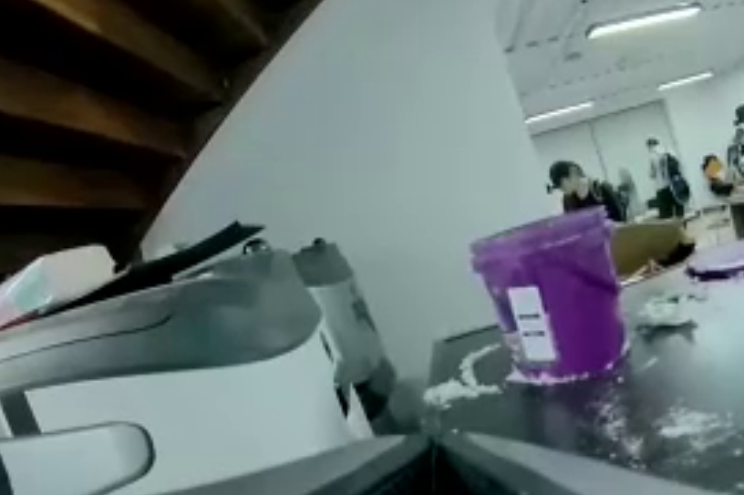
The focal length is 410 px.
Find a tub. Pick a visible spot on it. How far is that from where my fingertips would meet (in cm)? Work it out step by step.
Where the fingertips would meet: at (408, 423), depth ≈ 10.7 cm
Tub: at (548, 299), depth ≈ 40.0 cm
Ahead = object depth - fingertip depth = 40.0 - 10.7 = 29.3 cm
Right of the fingertips ≈ 12.1 cm
Down from the fingertips ≈ 1.7 cm
Distance = √(ahead² + right² + down²) = √(29.3² + 12.1² + 1.7²) = 31.7 cm
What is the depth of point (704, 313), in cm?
44.8
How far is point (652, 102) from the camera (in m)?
4.165
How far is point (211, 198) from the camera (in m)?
1.544
